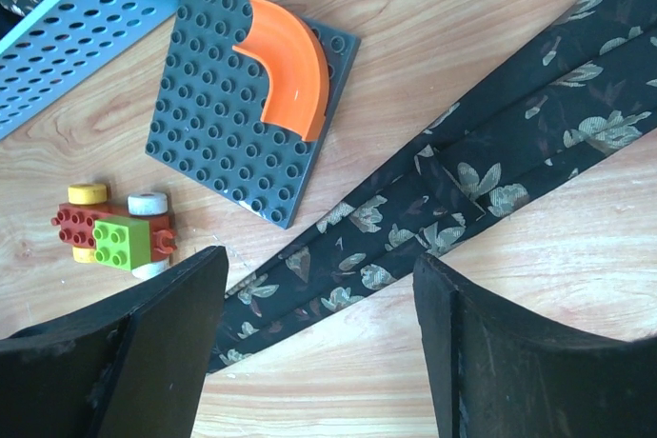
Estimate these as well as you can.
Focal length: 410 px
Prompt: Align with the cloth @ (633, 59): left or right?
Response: Right

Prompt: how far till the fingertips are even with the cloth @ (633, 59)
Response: About 0.089 m

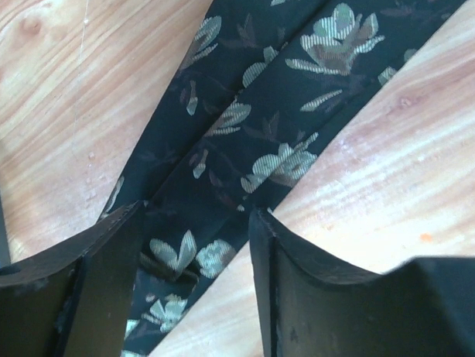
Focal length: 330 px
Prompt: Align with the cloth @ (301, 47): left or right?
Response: Right

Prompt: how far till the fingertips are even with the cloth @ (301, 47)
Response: About 0.032 m

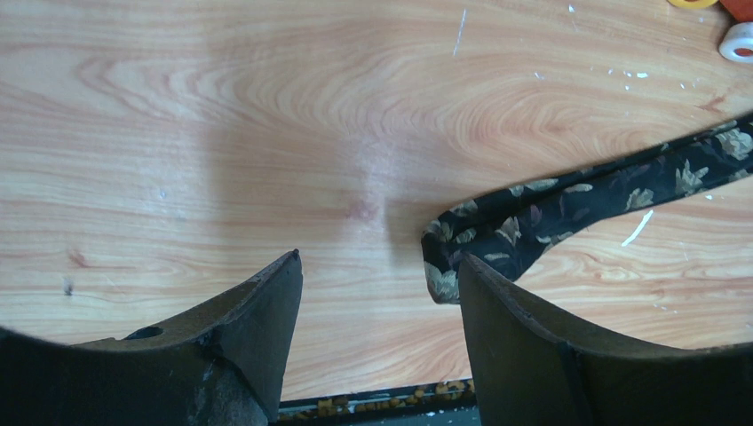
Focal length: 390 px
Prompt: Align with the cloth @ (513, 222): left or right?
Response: Right

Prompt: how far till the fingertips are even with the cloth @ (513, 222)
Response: About 0.052 m

